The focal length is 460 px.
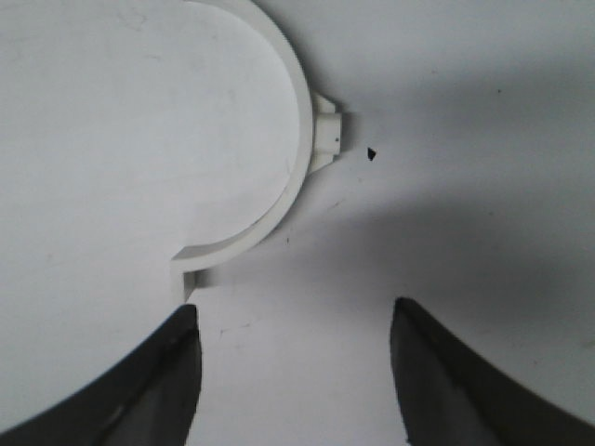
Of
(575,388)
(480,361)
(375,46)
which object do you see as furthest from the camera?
(575,388)

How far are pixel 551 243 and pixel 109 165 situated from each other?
21.2 centimetres

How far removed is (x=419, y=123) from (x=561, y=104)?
63 millimetres

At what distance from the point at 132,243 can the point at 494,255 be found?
17.4cm

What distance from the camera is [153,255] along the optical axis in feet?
0.739

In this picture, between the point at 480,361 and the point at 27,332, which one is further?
the point at 27,332

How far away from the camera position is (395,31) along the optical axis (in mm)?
205

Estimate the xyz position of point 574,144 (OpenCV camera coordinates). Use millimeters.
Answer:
(127, -31, 209)

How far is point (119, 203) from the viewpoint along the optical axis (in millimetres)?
222

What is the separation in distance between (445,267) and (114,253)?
0.161 metres

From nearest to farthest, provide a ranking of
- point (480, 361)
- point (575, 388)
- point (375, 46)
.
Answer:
point (480, 361) → point (375, 46) → point (575, 388)

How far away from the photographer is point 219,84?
0.211 m

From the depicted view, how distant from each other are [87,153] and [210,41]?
0.257 feet

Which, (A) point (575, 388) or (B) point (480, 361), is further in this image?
(A) point (575, 388)

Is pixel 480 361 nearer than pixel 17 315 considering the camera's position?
Yes

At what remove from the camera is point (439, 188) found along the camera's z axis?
0.703 feet

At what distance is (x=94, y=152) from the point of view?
0.218 metres

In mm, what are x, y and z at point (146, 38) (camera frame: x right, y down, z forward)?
(-67, -79, 209)

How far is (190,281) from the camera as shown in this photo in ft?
0.726

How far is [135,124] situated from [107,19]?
48 mm

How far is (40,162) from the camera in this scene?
0.220 m

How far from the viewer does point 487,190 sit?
0.214m

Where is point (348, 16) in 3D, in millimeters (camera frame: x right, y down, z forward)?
(24, -87, 205)
